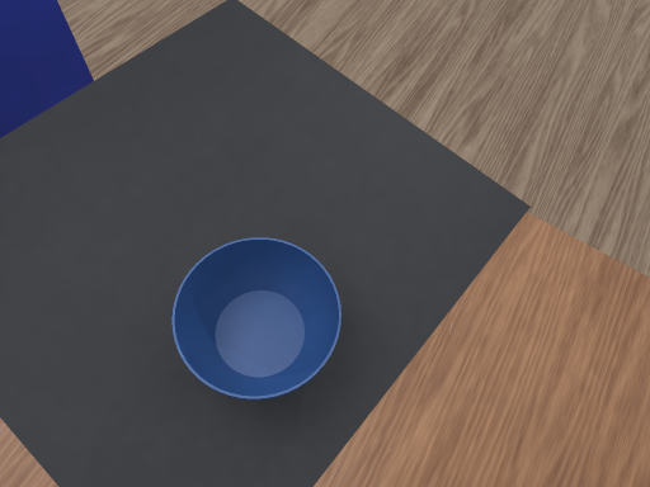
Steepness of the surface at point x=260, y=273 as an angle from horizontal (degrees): 57
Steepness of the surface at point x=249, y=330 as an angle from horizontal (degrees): 0
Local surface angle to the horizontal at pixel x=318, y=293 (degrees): 67
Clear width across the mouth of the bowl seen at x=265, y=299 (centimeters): 11.3
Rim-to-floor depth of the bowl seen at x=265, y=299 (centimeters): 5.2
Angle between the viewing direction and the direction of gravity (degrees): 27
